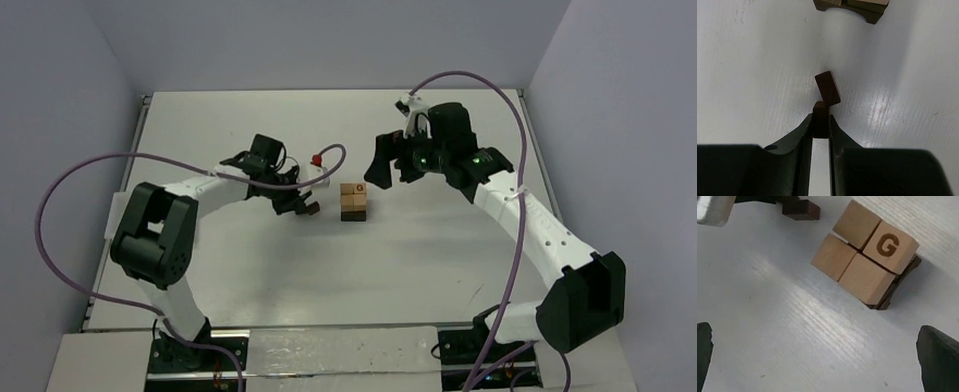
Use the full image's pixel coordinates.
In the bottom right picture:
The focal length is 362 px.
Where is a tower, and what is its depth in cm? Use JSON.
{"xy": [867, 253], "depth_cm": 28.2}
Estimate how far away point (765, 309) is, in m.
0.400
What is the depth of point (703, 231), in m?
0.440
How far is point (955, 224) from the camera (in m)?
0.327
